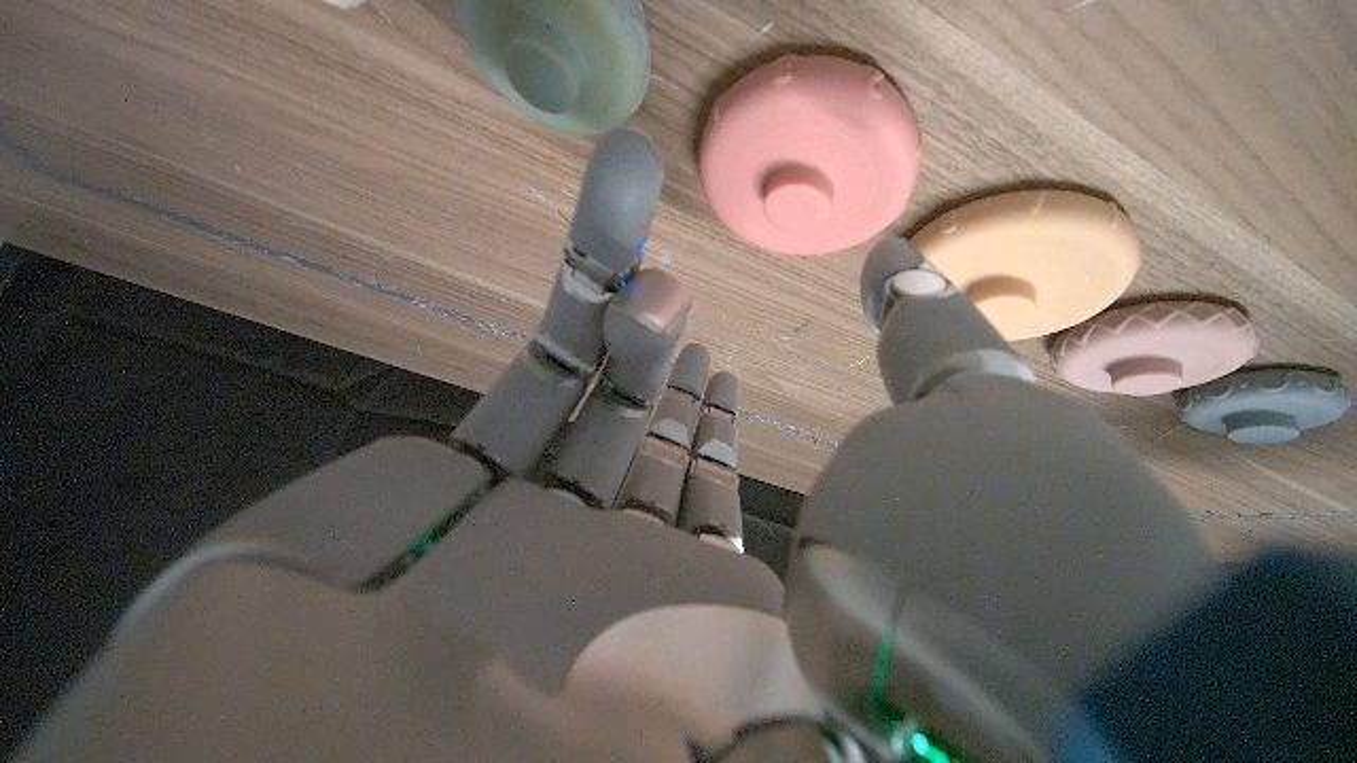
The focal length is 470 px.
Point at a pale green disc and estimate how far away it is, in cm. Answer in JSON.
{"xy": [556, 56], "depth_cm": 15.0}
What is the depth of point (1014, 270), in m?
0.200
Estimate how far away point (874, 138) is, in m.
0.160
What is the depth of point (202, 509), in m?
0.538
